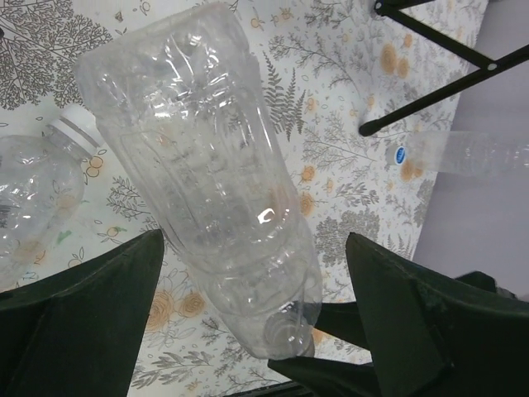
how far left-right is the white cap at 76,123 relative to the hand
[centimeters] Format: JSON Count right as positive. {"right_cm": -11}
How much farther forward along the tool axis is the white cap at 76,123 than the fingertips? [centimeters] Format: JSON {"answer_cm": 8}
